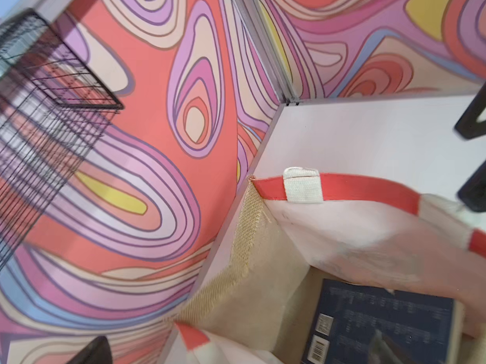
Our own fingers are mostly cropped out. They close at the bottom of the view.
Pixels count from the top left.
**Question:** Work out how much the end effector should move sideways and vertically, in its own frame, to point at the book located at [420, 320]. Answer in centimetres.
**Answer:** Right 20.7cm, then down 15.7cm

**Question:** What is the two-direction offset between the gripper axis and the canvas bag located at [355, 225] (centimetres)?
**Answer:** Right 12.9cm, then down 6.3cm

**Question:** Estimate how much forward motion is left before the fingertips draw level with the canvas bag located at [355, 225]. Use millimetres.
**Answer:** About 185mm

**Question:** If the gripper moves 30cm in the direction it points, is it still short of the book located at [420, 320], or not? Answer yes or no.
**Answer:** No

